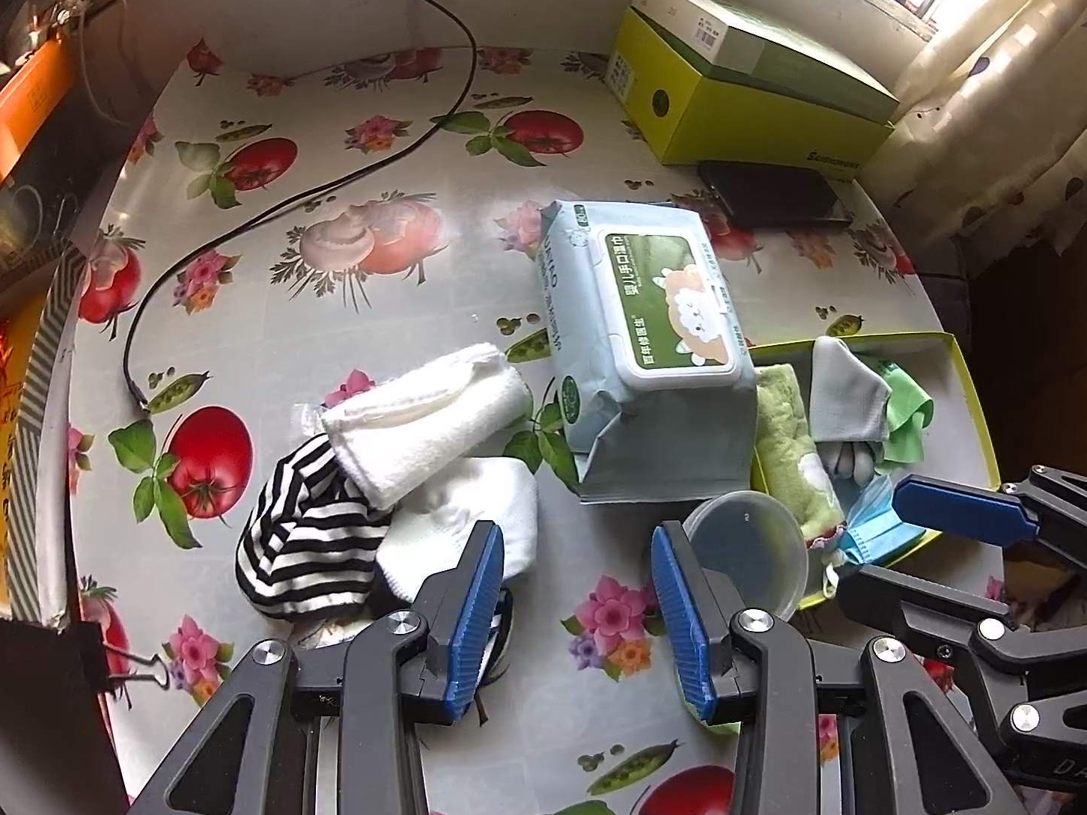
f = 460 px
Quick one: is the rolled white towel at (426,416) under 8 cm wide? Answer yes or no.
yes
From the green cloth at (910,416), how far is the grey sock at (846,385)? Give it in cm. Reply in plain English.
Looks like 9.8 cm.
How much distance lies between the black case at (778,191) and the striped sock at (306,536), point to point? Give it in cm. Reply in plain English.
About 44.0 cm.
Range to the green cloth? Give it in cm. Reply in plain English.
Depth: 28.0 cm.
